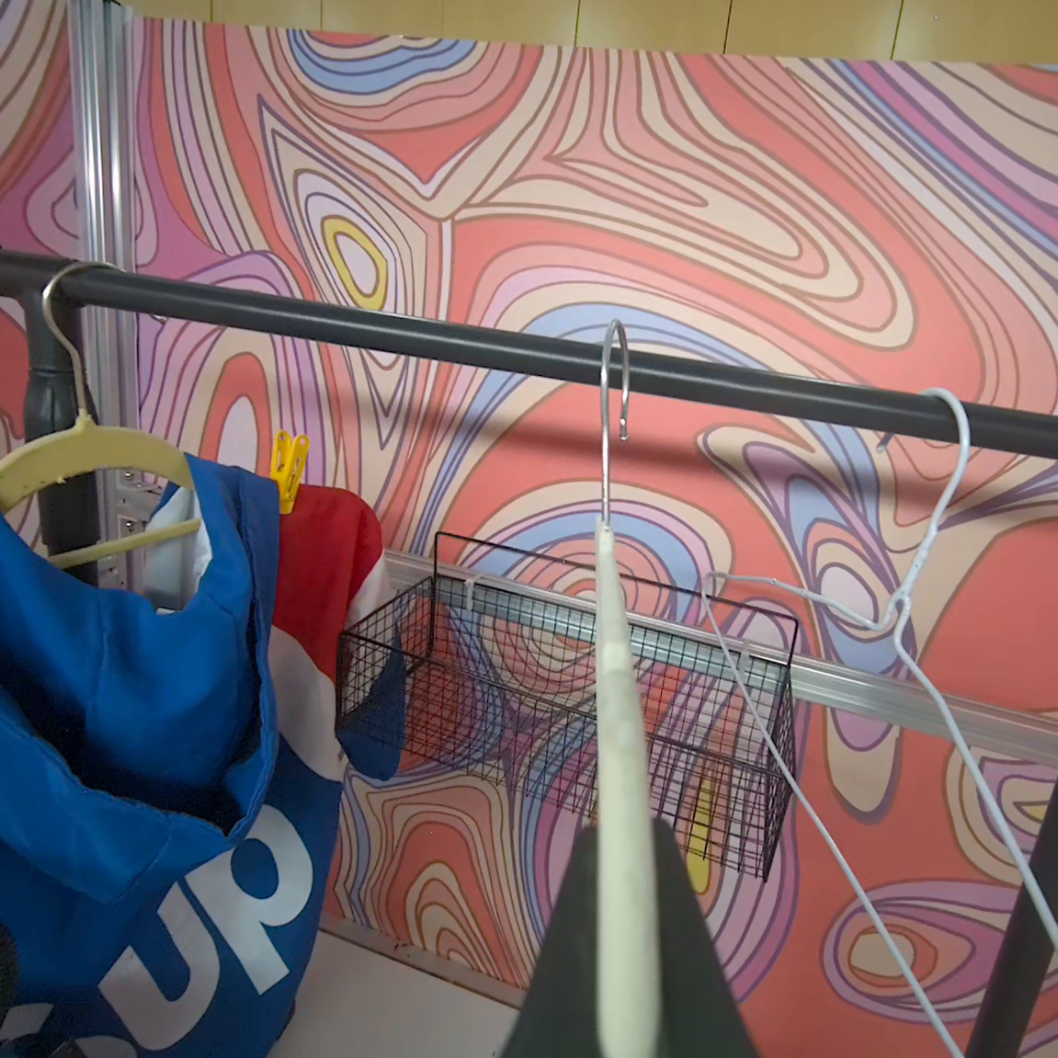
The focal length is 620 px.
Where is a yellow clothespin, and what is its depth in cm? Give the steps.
Pixel: (291, 447)
Edges: (279, 502), (293, 436)
Size in pixels = √((293 - 279)² + (502 - 436)²) = 67 px
True size ≈ 4.7 cm
Depth = focal length · true size / size in pixels = 620 · 4.7 / 67 = 43.5 cm
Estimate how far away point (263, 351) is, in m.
0.70
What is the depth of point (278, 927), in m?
0.49
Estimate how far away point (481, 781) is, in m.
0.73
